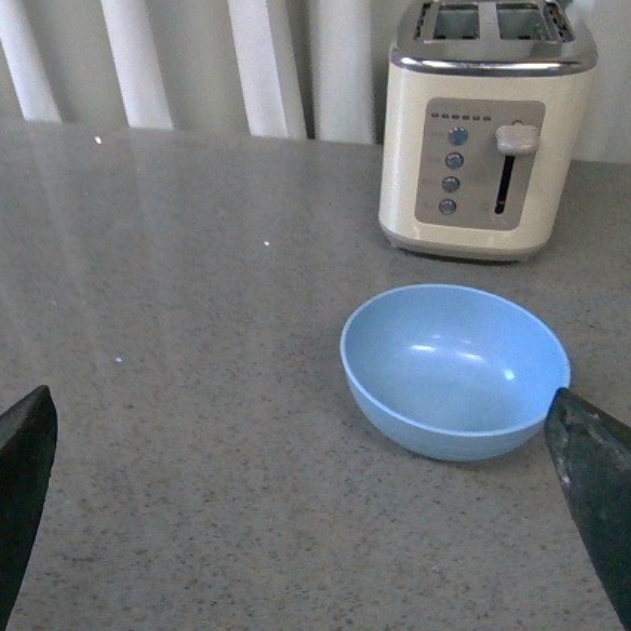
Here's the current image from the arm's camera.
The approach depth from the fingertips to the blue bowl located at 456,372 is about 25.5 cm.
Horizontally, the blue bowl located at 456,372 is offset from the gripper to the right.
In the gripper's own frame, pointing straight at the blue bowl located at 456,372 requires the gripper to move down.
